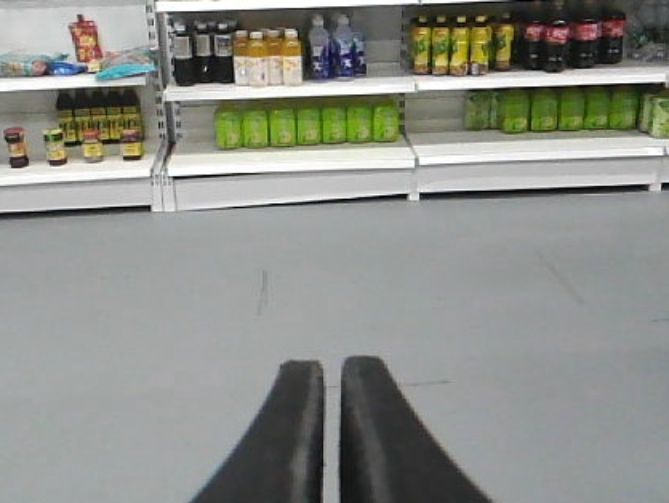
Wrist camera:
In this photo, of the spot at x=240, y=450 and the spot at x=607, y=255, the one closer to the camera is the spot at x=240, y=450.
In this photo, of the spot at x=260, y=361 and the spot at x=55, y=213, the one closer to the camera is the spot at x=260, y=361.
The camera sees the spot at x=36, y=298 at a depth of 2.28 m.
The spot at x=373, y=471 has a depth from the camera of 0.09 m.
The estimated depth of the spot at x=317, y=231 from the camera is 2.68 m.
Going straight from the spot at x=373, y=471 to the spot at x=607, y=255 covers 2.51 m.
